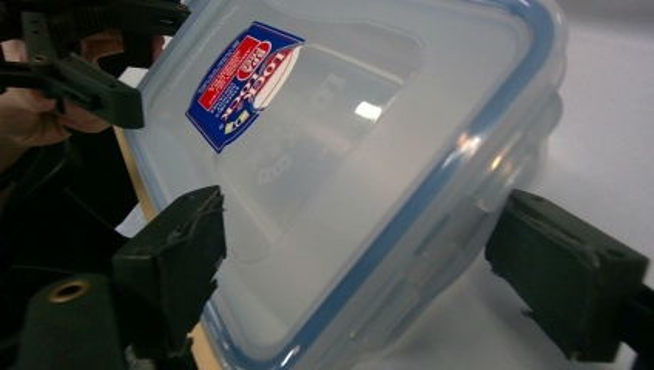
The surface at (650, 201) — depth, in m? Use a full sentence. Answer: The surface at (650, 201) is at a depth of 0.108 m.
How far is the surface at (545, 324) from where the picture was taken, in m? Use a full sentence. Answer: The camera is separated from the surface at (545, 324) by 0.075 m.
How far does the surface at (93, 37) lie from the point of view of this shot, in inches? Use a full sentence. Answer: The distance from the camera to the surface at (93, 37) is 8.5 in.
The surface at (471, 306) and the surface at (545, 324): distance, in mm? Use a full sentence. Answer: The surface at (471, 306) and the surface at (545, 324) are 50 mm apart.
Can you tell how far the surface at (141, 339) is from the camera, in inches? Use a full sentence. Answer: The camera is separated from the surface at (141, 339) by 2.6 in.
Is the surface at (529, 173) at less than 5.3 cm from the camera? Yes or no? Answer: no
